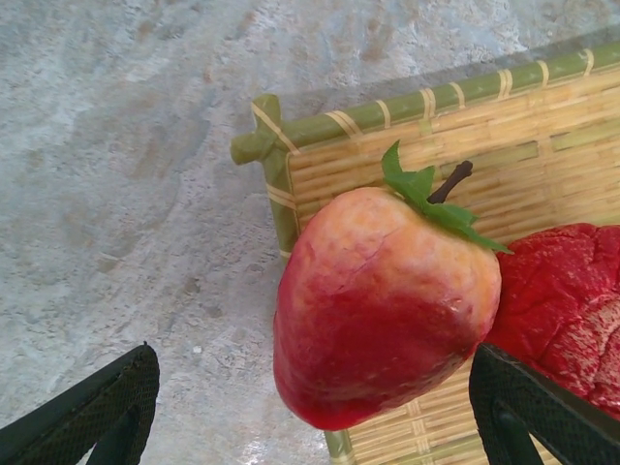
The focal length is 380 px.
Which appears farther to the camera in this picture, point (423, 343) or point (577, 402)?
point (423, 343)

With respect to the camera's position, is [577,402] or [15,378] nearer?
[577,402]

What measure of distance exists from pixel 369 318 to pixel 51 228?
131mm

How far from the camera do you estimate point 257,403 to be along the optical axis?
15.0 cm

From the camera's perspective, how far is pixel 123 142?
0.481ft

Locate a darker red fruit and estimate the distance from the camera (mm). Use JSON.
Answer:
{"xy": [572, 300], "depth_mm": 89}

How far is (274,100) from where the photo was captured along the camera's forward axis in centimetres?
11.5

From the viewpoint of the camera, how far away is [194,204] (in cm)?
14.7

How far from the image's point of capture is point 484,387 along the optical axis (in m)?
0.09

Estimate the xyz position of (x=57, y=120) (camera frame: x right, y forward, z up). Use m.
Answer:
(-0.098, 0.146, 0.044)

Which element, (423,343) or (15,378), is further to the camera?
(15,378)

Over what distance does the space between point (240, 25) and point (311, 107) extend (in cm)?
4.2

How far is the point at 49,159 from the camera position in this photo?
0.481 feet

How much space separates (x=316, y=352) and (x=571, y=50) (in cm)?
15.1

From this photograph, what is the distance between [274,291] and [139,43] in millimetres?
110

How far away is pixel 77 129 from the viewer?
0.480 feet

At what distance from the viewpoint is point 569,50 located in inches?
5.75

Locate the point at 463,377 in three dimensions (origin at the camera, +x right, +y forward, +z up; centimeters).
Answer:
(5.9, 14.4, -5.4)
